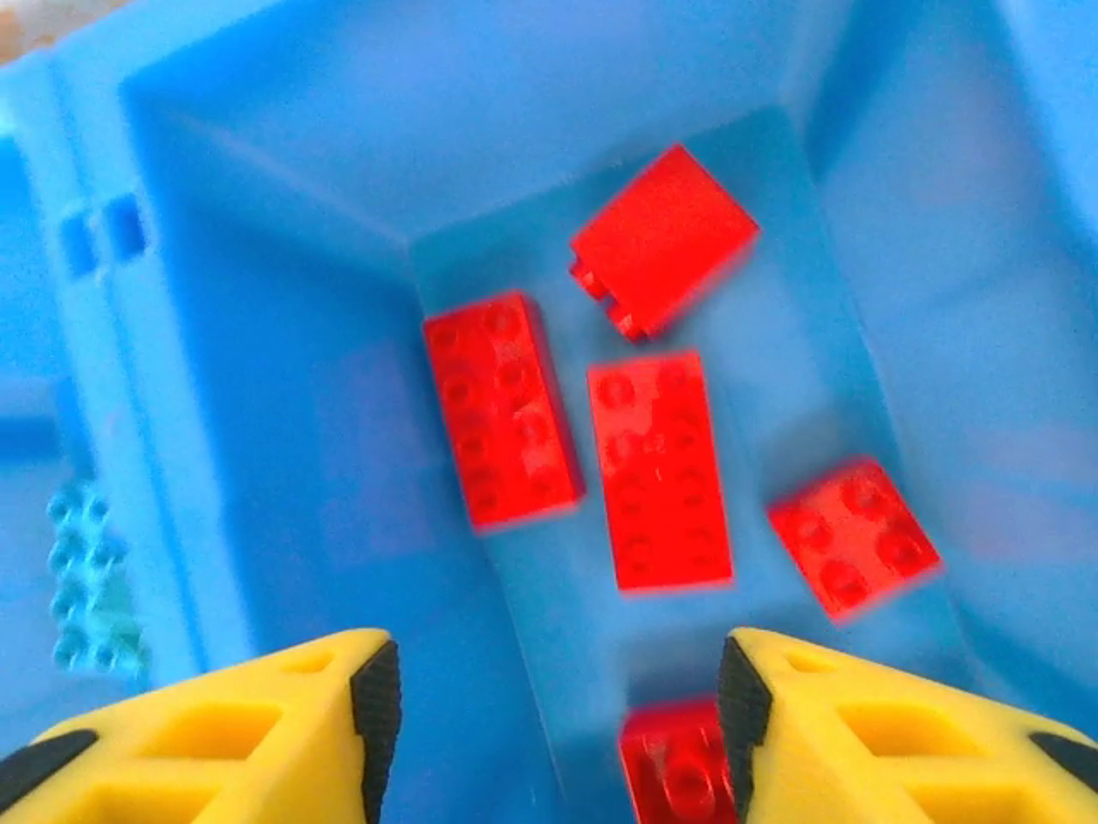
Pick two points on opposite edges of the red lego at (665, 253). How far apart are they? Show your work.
Physical size ≈ 3.3 cm
Endpoints: (613, 199), (701, 291)
Size in the image = √((701 − 613)² + (291 − 199)²) = 127 px
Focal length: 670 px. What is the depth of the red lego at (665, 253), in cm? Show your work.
Distance = focal length × physical size ÷ size in the image = 670 × 3.3 ÷ 127 = 17.4 cm
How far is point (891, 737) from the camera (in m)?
0.071
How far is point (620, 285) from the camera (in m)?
0.176
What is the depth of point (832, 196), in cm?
17.9
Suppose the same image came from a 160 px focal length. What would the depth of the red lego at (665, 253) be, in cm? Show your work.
Distance = focal length × physical size ÷ size in the image = 160 × 3.3 ÷ 127 = 4.2 cm
